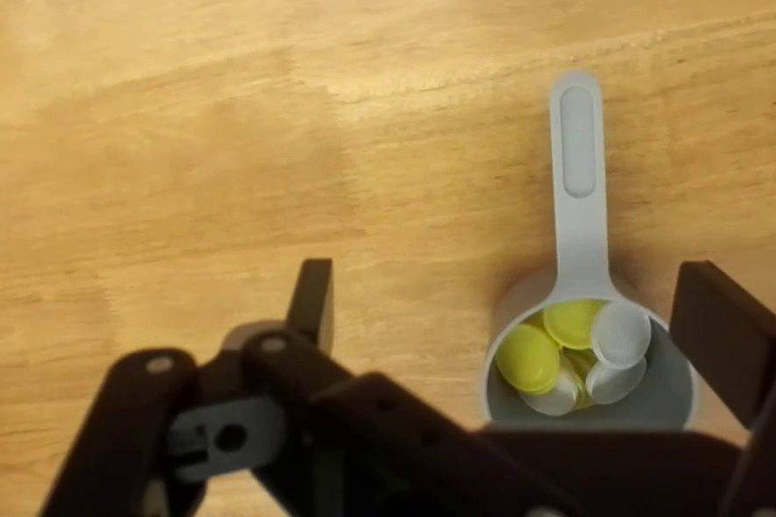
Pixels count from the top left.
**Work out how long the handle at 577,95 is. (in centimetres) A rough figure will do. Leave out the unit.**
8

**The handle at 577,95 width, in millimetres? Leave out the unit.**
19

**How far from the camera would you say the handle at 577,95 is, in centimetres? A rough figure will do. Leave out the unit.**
24

